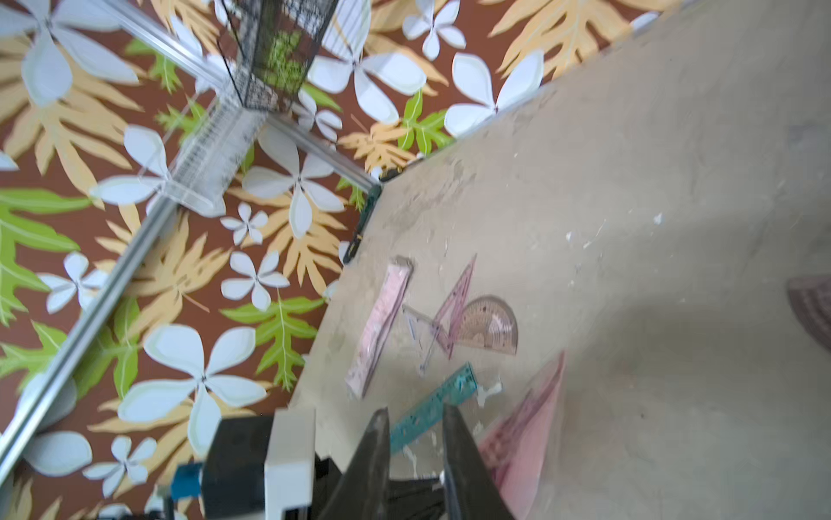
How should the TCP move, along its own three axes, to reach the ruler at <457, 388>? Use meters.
right by 0.047m, down by 0.176m, forward by 0.167m
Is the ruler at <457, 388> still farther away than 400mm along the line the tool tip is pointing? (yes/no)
no
